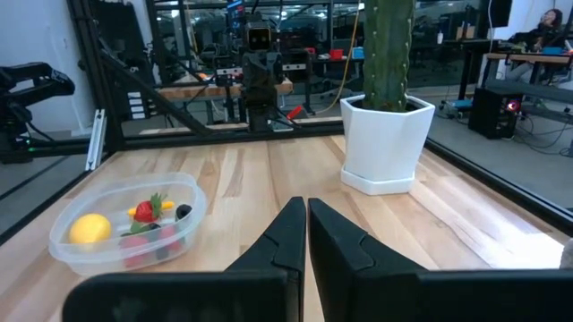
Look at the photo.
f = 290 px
- fingertips to the lemon at (90, 231) along approach axis: 20.2 cm
- jaws-to-red strawberry at (132, 241) translation: 17.5 cm left, then 13.5 cm down, then 16.4 cm forward
- the white pot at (385, 134) depth value: 43.0 cm
- the lemon at (90, 231) side-to-side offset from the gripper axis: 24.6 cm left
- sideways alignment to the white pot at (385, 134): 13.6 cm right
